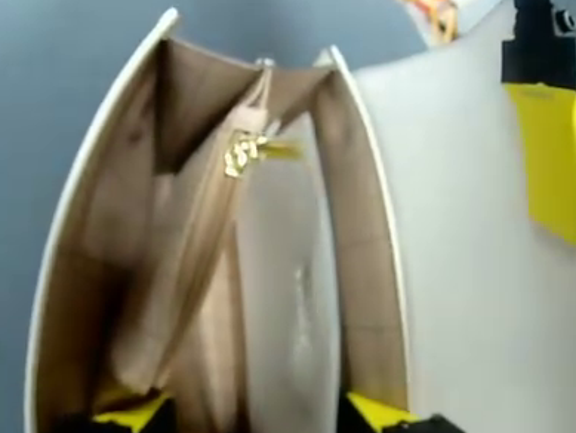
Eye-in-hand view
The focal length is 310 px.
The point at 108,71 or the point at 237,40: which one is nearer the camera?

the point at 108,71

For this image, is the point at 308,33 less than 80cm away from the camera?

yep

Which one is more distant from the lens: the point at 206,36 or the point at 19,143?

the point at 206,36

